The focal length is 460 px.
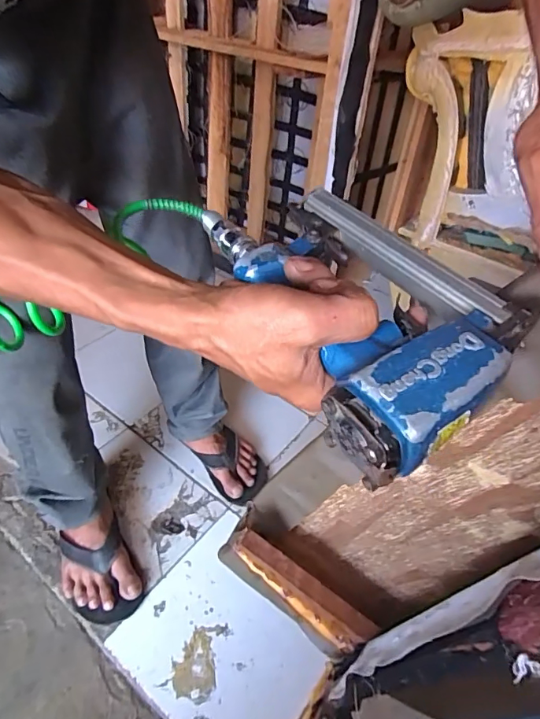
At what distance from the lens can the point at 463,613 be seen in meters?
0.40

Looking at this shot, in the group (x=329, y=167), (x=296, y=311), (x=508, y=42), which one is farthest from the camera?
(x=329, y=167)

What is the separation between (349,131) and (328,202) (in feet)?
2.60

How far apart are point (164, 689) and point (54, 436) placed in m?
0.42

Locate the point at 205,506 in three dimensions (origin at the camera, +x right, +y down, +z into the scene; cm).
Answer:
(-12.4, 28.4, 89.4)

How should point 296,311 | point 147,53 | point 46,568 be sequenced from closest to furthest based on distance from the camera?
point 296,311
point 147,53
point 46,568

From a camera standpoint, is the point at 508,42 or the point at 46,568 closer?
the point at 508,42

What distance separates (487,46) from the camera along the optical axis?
73.7 centimetres

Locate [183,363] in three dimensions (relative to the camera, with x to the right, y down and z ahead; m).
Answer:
(-0.150, 0.006, 0.798)

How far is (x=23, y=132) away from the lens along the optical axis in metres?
0.44

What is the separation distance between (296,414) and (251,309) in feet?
2.65

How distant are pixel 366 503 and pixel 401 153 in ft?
4.15

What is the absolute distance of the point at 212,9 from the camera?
118.6 cm

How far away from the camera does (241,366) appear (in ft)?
0.85

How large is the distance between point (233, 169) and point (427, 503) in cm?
128.4

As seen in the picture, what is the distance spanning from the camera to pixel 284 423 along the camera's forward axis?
1.02 metres

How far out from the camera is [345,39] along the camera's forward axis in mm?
913

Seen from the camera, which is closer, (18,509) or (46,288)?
(46,288)

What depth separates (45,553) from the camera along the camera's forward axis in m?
0.82

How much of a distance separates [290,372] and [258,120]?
123.5cm

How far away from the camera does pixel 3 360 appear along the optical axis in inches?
19.78

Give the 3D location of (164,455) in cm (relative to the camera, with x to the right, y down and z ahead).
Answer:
(-22.4, 20.4, 97.8)
